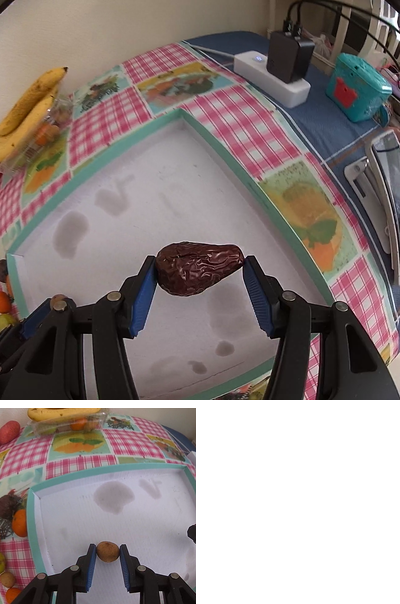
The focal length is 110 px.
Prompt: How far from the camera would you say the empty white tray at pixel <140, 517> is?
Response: Approx. 0.149 metres

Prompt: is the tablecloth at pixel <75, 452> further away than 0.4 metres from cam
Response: No

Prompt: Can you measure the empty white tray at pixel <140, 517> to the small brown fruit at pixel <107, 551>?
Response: Approx. 0.073 metres

